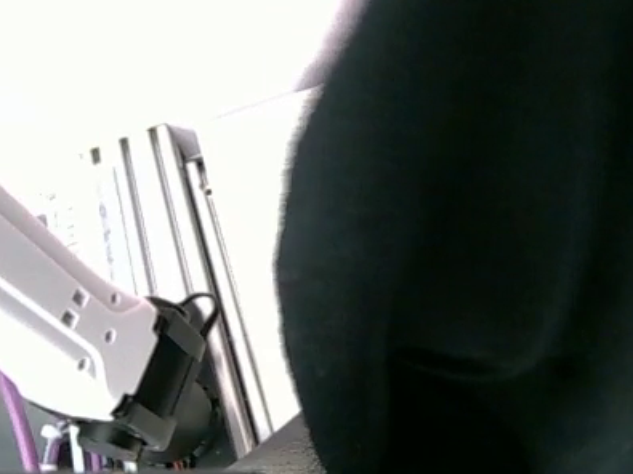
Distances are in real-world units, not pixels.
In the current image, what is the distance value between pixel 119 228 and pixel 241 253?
0.123 m

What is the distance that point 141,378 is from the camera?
0.338m

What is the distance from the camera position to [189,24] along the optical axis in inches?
22.70

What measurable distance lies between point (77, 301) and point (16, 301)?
0.032m

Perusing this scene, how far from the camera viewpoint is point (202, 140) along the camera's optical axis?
2.089 ft

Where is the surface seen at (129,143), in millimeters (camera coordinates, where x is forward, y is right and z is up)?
(652, -185, 92)

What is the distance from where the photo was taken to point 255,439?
1.479 feet

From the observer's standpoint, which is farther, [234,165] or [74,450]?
[234,165]

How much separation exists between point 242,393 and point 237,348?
3.8 centimetres

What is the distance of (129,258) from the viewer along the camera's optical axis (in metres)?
0.567

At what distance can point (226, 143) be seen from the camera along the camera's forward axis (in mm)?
626

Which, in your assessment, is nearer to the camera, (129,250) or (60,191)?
(129,250)

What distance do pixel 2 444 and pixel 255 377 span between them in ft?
0.665

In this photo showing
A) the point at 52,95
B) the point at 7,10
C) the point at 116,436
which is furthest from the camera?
the point at 52,95

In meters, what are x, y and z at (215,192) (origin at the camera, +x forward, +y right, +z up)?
(0.594, -0.092, 0.040)

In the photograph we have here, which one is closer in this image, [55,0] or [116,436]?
[116,436]

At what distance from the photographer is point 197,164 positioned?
2.049 feet

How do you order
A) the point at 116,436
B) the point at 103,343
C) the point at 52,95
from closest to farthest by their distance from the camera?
the point at 103,343
the point at 116,436
the point at 52,95

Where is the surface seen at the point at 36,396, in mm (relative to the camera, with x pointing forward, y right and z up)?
(326, -142, -81)

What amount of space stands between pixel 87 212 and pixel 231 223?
14.4 centimetres

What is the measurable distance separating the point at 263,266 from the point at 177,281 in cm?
7.4

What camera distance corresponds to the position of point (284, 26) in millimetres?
602

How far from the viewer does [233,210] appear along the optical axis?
57.7 cm
